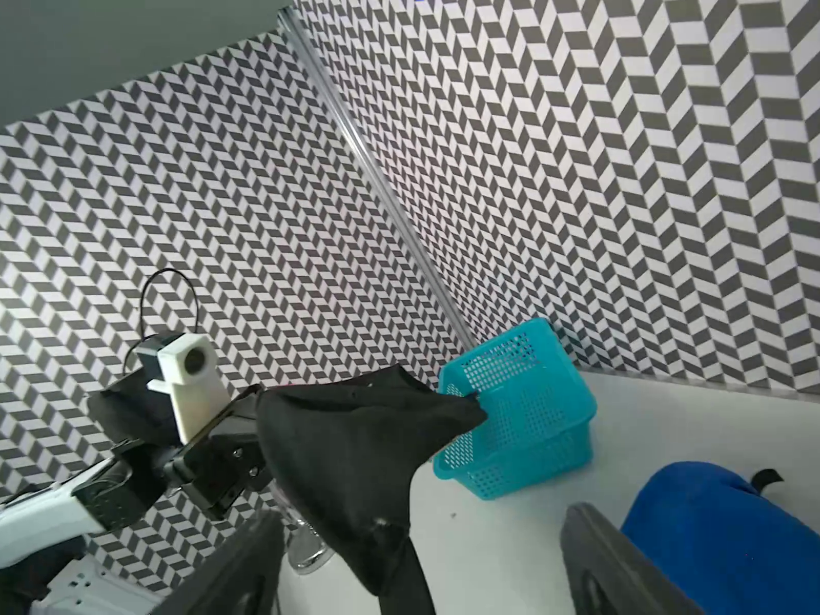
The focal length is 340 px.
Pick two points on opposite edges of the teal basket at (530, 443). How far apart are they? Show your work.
True span: about 29.2 cm
Edges: (472, 350), (537, 481)
Span in pixels = sqrt((537 - 472)^2 + (481 - 350)^2) = 146 px
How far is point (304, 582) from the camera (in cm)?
62.5
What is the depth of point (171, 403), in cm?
31.2
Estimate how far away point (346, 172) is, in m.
0.861
